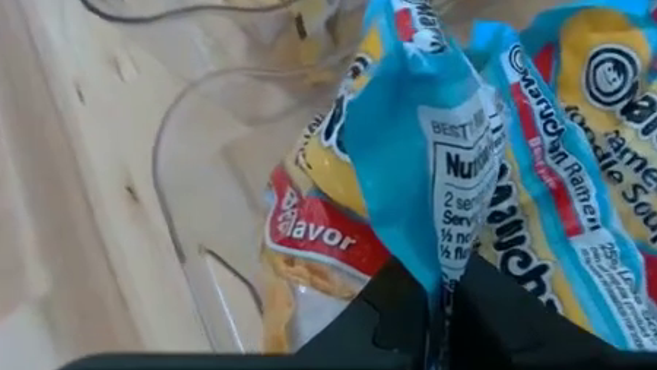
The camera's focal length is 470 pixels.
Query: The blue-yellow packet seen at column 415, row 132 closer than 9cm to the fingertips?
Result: yep
